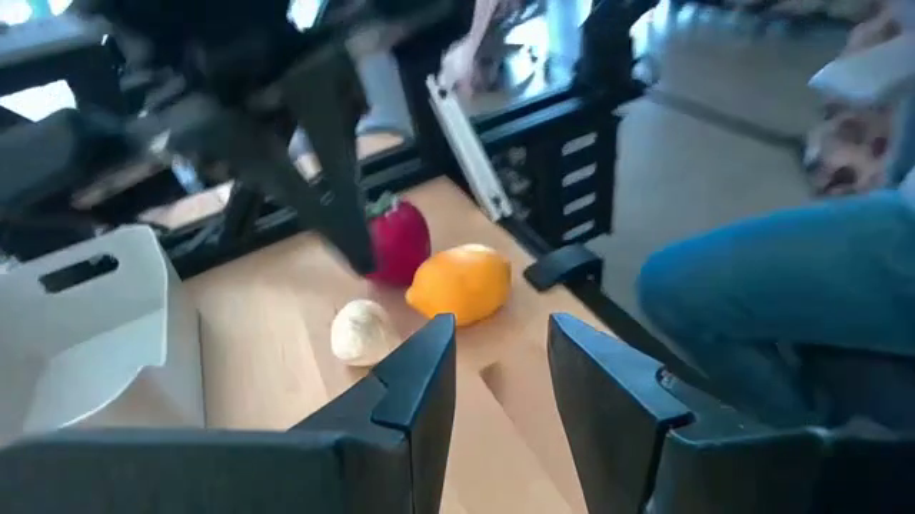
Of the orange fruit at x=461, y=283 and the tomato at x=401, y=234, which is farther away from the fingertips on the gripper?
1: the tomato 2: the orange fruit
1
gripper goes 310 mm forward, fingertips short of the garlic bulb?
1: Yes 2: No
2
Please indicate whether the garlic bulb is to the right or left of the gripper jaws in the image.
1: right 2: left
2
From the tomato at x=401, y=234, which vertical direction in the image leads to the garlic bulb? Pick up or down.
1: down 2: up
1
